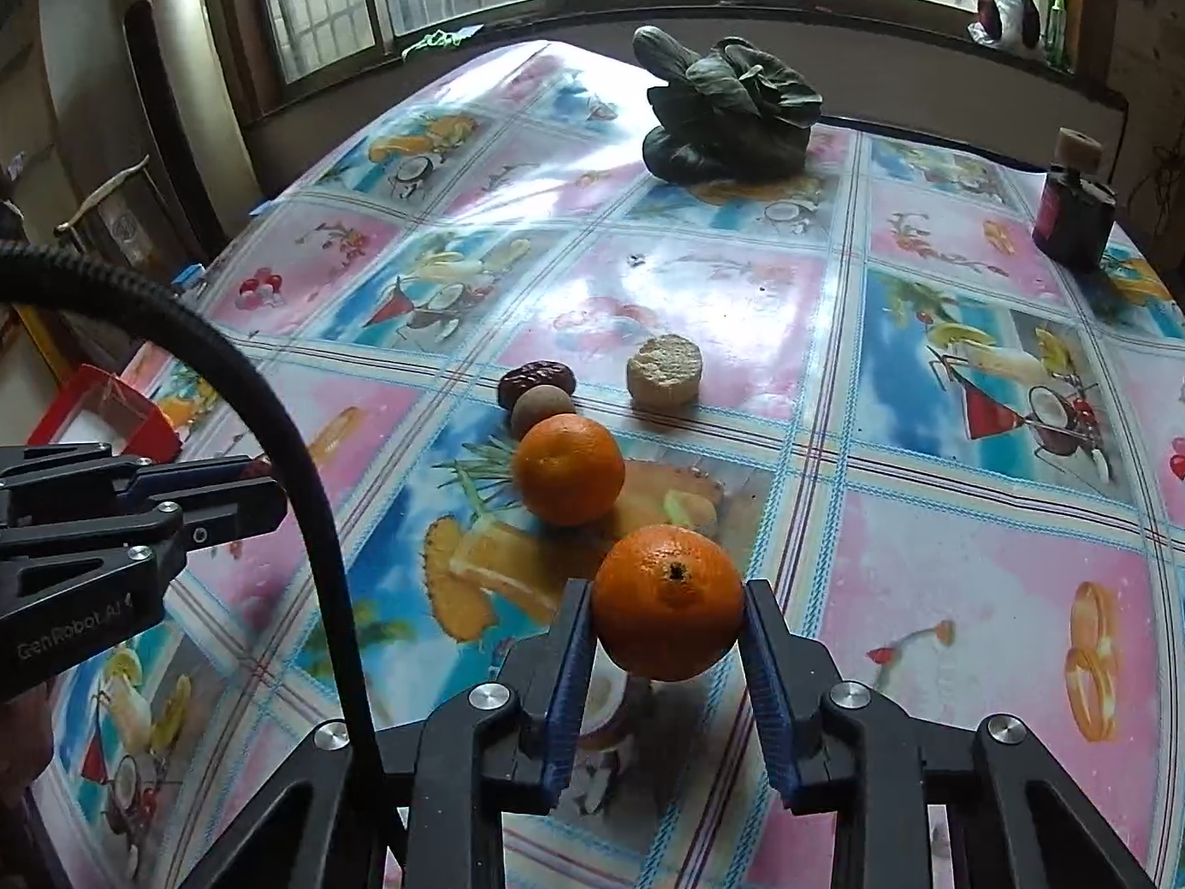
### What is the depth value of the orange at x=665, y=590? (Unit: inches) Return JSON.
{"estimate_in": 4.0}

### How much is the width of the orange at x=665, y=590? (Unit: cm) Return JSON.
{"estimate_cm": 3.2}

